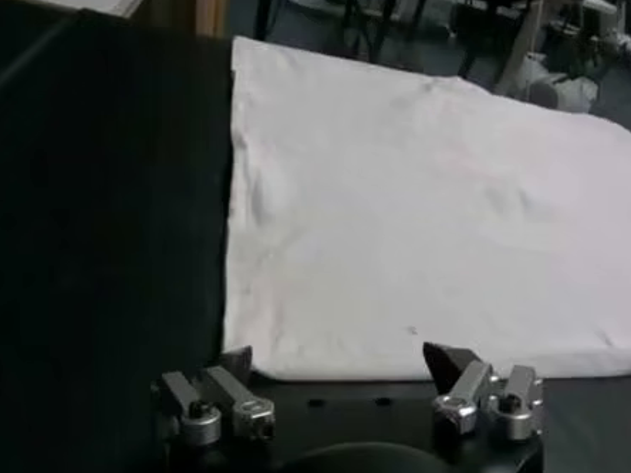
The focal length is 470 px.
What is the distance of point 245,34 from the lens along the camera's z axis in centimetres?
272.5

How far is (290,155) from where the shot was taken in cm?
43.6

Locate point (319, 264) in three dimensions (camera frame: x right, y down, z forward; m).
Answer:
(0.003, 0.021, 0.341)

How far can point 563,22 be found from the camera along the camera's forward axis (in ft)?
10.519

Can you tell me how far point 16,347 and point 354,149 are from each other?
33.1cm

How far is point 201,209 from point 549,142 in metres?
0.458

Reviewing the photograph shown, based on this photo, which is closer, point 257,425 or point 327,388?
point 257,425

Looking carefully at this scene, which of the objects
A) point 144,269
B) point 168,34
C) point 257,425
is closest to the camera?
point 257,425

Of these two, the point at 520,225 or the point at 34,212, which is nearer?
the point at 34,212

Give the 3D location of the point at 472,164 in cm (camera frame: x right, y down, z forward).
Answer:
(17.0, -7.8, 50.2)

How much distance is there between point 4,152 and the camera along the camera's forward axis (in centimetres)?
35.5

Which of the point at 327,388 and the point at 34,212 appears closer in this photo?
the point at 327,388

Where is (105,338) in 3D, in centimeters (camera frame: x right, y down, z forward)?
(-11.8, 5.8, 26.3)

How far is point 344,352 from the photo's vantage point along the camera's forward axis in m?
0.289

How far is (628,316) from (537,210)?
0.130 m

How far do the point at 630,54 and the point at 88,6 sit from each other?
164.2 centimetres

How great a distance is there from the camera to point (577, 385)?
313 mm

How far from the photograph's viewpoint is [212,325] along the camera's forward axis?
0.285m

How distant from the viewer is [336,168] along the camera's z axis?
438 millimetres

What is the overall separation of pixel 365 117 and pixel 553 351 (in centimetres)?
31.3

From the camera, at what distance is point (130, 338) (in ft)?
0.875

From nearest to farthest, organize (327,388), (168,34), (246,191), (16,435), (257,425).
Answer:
(257,425)
(16,435)
(327,388)
(246,191)
(168,34)

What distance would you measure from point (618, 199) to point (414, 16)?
325.7 centimetres
